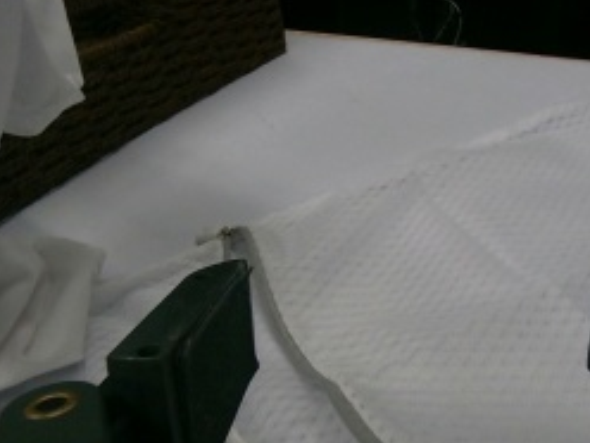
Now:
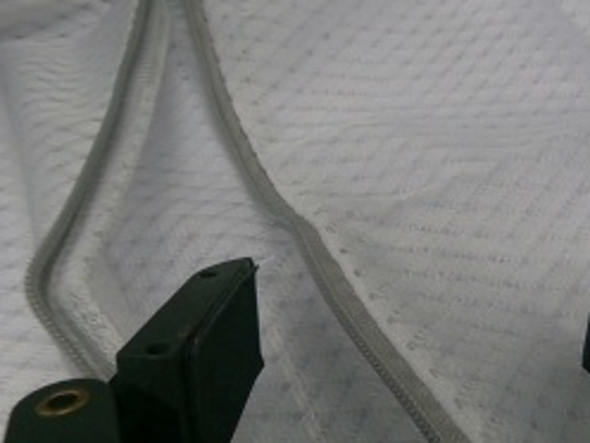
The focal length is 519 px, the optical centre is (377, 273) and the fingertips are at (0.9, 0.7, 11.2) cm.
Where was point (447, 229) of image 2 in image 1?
[415, 379]
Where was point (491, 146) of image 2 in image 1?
[439, 329]
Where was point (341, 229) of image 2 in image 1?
[352, 384]
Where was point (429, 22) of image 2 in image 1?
[398, 257]
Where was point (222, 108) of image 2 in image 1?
[277, 324]
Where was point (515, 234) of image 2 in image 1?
[456, 377]
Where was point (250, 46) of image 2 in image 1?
[291, 284]
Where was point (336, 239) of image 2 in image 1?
[349, 389]
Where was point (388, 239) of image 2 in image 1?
[381, 387]
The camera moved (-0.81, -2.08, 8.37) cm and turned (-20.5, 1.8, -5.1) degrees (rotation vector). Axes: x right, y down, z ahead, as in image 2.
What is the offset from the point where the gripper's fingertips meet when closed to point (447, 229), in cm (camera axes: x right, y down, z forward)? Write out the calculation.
In image 1: (415, 379)
Lens distortion: small
Corrected for the turn = (415, 379) rotated by (20.5, -1.8, 5.1) degrees = (397, 194)
Parallax in x = 397 − 447 = -50 px
Pixels from centre = 397 − 377 = 20 px
Depth = (focal length × move right − pixels from centre × move ahead) / parallax = (519 × (-0.81) − 20 × 8.37) / (-50) = (-420.39 − 167.4) / (-50) = -587.79 / (-50) = 11.8 cm
Right of the camera = (x − centre x) × depth / focal length = (447 − 377) × 11.8 / 519 = 1.6 cm
Down from the camera = (y − centre y) × depth / focal length = (229 − 273) × 11.8 / 519 = -1.0 cm
Offset = (right, down, depth) − fingertips = (1.6, -1.0, 11.8) − (0.9, 0.7, 11.2) = (0.7, -1.7, 0.6) cm
Between the fingers? maybe
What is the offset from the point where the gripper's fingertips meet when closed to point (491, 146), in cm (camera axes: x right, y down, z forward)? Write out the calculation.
In image 1: (439, 329)
Lens distortion: small
Corrected for the turn = (439, 329) rotated by (20.5, -1.8, 5.1) degrees = (427, 145)
Parallax in x = 427 − 491 = -64 px
Pixels from centre = 427 − 377 = 50 px
Depth = (focal length × move right − pixels from centre × move ahead) / parallax = (519 × (-0.81) − 50 × 8.37) / (-64) = (-420.39 − 418.5) / (-64) = -838.89 / (-64) = 13.1 cm
Right of the camera = (x − centre x) × depth / focal length = (491 − 377) × 13.1 / 519 = 2.9 cm
Down from the camera = (y − centre y) × depth / focal length = (146 − 273) × 13.1 / 519 = -3.2 cm
Offset = (right, down, depth) − fingertips = (2.9, -3.2, 13.1) − (0.9, 0.7, 11.2) = (2.0, -3.9, 1.9) cm
Between the fingers? no
